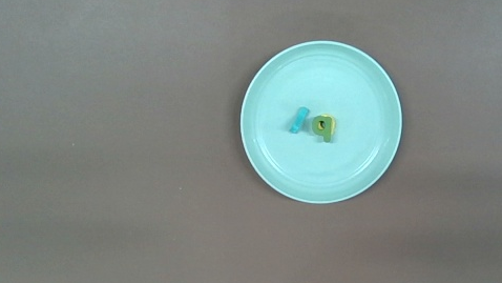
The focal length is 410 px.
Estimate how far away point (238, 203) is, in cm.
55.4
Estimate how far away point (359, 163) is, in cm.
53.2
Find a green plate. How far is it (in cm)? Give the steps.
Location: (283, 161)
Edge pixels: (321, 41), (321, 203)
Apparent size = 203 − 41 = 162 px
True size ≈ 20.0 cm
Distance = focal length × true size ÷ apparent size = 410 × 20.0 ÷ 162 = 50.6 cm
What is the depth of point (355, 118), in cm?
51.6
